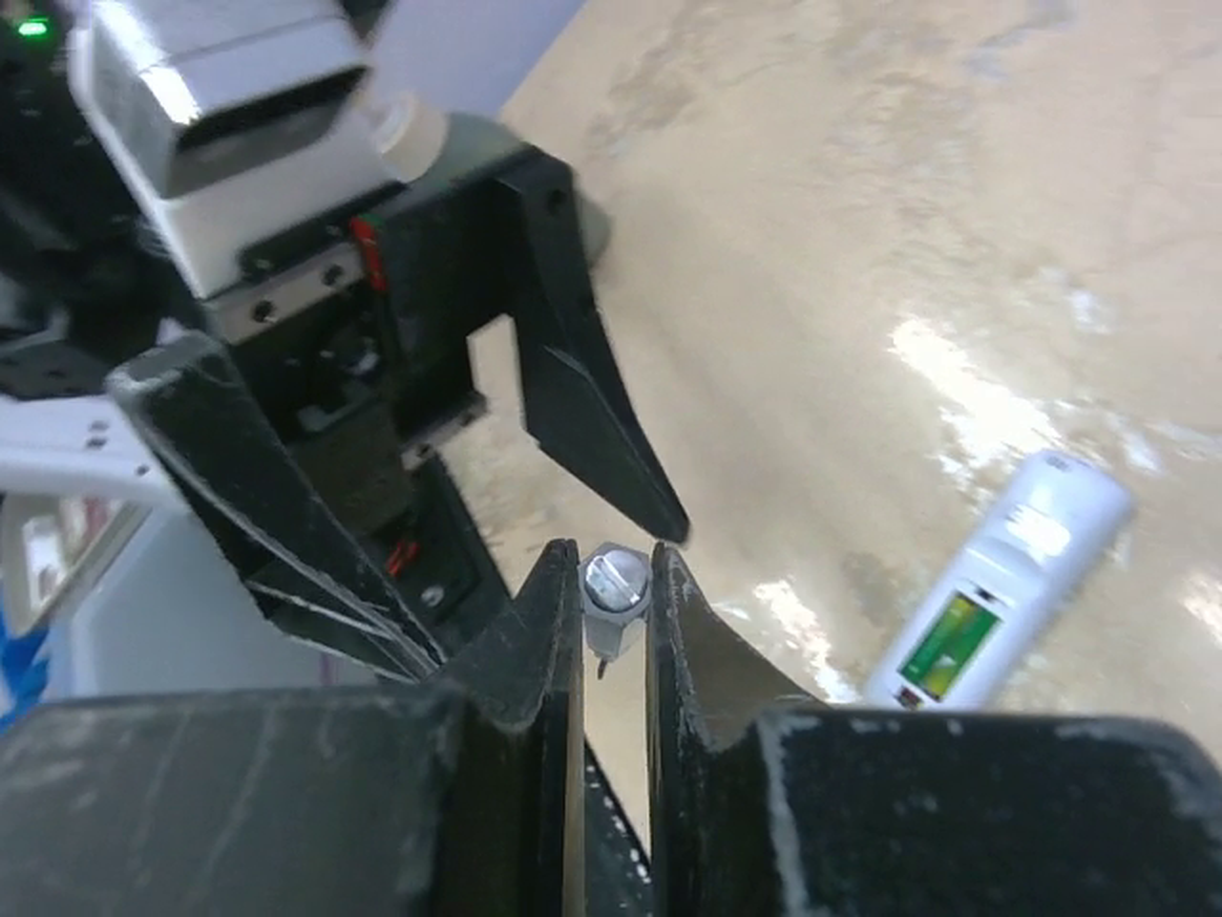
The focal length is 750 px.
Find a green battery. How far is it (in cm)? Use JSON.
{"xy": [965, 621], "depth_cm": 32.2}
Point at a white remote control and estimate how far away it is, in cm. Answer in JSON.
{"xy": [1037, 543], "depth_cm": 31.1}
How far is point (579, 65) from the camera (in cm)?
60.1
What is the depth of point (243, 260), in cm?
17.4
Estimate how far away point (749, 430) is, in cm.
42.9
